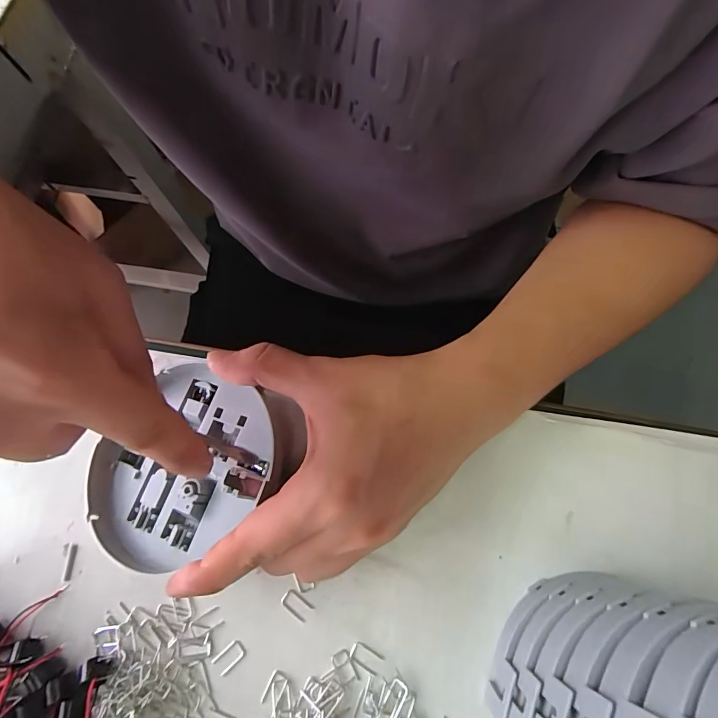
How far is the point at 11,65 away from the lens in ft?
1.19

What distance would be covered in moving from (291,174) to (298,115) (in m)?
0.07

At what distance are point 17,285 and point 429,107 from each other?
173mm

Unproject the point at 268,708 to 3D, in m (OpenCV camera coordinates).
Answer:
(-0.044, 0.170, 0.195)

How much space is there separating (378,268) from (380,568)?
0.767 ft

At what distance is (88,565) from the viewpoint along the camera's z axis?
21.7cm

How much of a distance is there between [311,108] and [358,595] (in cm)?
26.1

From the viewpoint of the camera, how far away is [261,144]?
0.27 meters

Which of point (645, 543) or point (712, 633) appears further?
point (645, 543)

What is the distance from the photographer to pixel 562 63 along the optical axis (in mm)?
161

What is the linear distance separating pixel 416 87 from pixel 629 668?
237 millimetres

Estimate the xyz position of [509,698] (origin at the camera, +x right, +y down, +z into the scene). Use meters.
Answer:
(0.065, 0.146, 0.171)

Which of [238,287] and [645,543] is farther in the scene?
[238,287]

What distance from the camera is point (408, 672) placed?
19.7cm

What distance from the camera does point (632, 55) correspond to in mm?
154

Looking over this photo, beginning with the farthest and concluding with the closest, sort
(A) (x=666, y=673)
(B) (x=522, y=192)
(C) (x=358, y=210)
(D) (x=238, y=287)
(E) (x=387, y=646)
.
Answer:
(D) (x=238, y=287) > (C) (x=358, y=210) > (B) (x=522, y=192) > (E) (x=387, y=646) > (A) (x=666, y=673)

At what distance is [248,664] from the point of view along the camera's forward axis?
20.2cm

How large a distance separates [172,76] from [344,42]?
110 millimetres

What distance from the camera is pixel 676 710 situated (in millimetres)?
115

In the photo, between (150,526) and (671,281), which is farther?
(671,281)

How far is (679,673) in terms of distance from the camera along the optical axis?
4.83 inches

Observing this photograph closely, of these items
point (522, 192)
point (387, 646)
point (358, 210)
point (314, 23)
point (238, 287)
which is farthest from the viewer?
point (238, 287)

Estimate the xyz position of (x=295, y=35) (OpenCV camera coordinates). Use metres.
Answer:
(-0.029, -0.149, 0.183)
